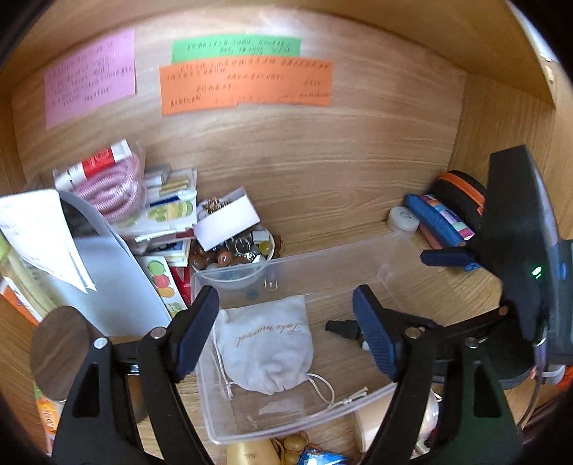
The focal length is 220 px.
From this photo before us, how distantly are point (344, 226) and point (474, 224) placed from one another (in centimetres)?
25.1

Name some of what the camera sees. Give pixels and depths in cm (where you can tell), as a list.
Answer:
- white drawstring pouch (264, 347): 17.5 cm
- pink coil (115, 189): 14.8 cm
- clear plastic box (322, 260)
- small white carton (230, 218): 22.5 cm

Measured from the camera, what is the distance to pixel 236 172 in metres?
0.270

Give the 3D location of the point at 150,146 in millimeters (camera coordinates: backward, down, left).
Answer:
(-211, -101, 161)

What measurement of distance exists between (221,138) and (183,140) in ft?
0.155

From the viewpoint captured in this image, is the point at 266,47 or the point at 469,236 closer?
the point at 266,47

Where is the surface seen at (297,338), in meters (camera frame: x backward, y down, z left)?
(-0.191, 0.102, -0.011)

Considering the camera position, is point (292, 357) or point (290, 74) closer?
point (292, 357)

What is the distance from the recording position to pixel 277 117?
0.243 meters

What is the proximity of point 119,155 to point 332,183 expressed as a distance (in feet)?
0.941

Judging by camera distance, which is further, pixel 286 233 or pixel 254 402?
pixel 286 233

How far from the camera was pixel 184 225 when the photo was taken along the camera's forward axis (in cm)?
17.2

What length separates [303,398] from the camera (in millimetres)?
170

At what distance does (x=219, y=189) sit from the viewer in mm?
275

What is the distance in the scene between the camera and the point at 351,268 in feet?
0.877

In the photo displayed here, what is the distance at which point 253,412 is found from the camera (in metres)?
0.157

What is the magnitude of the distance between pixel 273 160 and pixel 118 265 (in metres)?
0.218

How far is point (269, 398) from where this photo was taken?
0.170 meters
